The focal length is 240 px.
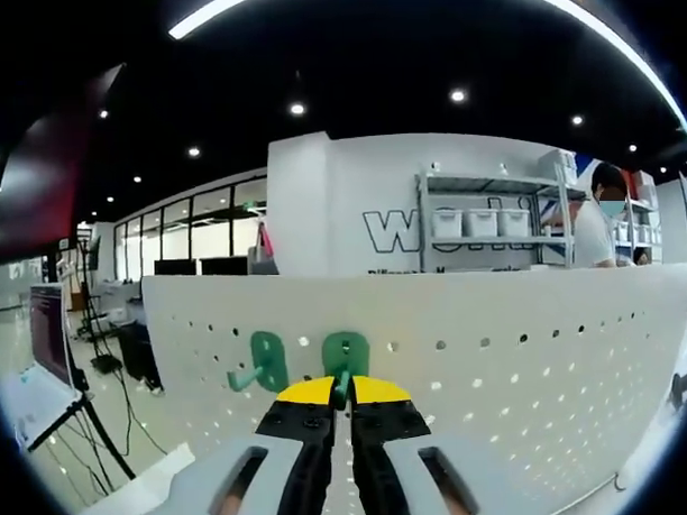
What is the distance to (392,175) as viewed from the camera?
2520mm

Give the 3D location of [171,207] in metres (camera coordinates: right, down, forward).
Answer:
(-3.448, -1.050, 3.769)

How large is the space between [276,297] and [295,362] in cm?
4.2

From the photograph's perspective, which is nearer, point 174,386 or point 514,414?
point 514,414

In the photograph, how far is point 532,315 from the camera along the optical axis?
99 millimetres

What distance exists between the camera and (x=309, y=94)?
216.7cm

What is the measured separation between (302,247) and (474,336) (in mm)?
2395

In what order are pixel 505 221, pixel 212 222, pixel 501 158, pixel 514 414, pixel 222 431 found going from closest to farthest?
pixel 514 414, pixel 222 431, pixel 505 221, pixel 501 158, pixel 212 222

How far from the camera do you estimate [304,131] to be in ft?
9.20

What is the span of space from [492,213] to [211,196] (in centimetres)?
410.0

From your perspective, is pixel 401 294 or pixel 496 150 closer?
pixel 401 294

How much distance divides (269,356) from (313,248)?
230.7cm

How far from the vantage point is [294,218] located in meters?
2.47

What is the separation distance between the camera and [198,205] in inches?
144.33

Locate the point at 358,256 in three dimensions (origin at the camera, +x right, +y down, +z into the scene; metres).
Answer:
(0.166, -0.012, 2.597)

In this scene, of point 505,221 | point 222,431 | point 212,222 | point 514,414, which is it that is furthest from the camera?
point 212,222

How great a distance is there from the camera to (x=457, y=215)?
6.046ft

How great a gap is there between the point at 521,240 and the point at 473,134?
157.9 centimetres

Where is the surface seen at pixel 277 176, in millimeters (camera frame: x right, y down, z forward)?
(-748, -929, 2535)

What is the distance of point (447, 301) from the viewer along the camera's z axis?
0.11 metres

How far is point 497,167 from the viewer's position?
7.354 ft

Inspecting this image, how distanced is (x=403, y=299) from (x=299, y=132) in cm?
325.5

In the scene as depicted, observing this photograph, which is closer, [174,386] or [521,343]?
[521,343]
